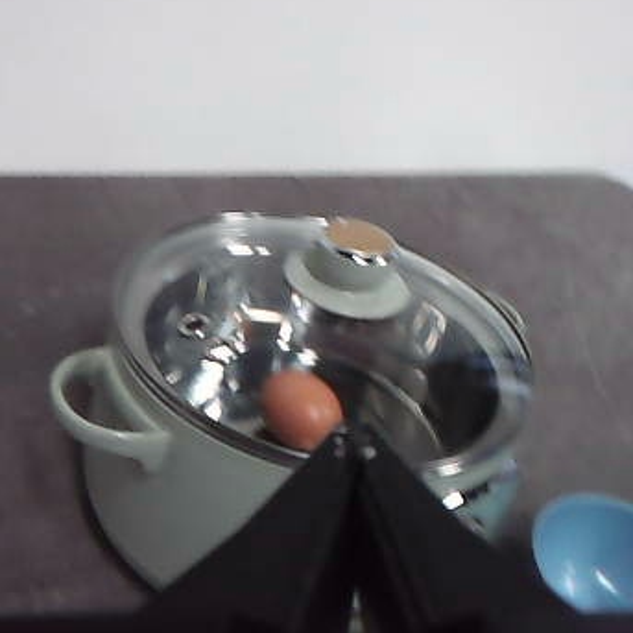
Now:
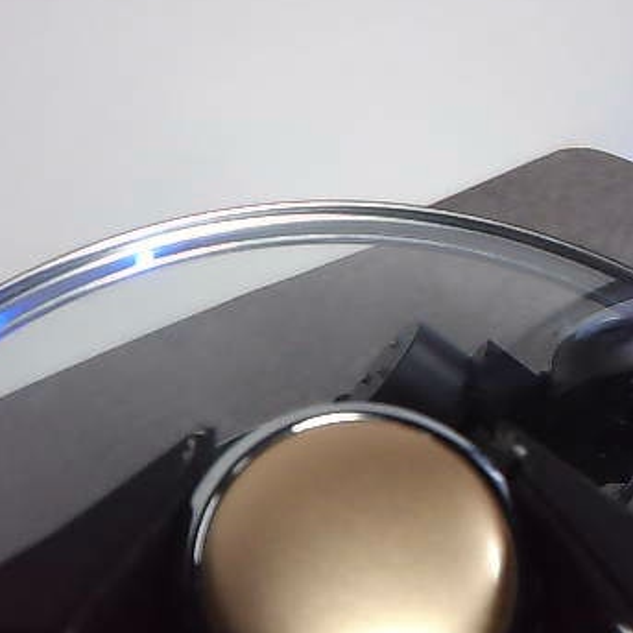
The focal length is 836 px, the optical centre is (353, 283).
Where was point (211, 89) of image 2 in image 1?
out of view
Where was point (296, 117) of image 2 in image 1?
[369, 29]
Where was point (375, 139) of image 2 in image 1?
[431, 85]
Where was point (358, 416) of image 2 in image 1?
moved
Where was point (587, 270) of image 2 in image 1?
moved
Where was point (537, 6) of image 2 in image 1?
[617, 21]
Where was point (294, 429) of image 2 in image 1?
moved
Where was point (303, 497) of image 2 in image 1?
moved
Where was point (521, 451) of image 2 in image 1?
on the gripper
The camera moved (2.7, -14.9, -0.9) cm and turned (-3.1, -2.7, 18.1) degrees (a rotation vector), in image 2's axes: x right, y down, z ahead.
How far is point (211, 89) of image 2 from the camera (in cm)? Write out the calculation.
In image 1: out of view, so can't triangulate
Estimated depth: about 85.7 cm
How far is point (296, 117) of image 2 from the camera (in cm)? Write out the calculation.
In image 1: (369, 29)
Lens distortion: small
Corrected for the turn = (369, 29) rotated by (3.1, 2.7, -18.1) degrees = (320, -19)
Disparity in y = -19 - 117 = -136 px
Pixels from centre = -19 - 283 = -302 px
Depth = (focal length * move down - pixels from centre * move ahead) / disparity = (836 * (-14.9) - (-302) * (-0.9)) / (-136) = (-12456.4 - 271.8) / (-136) = -12728.2 / (-136) = 93.6 cm
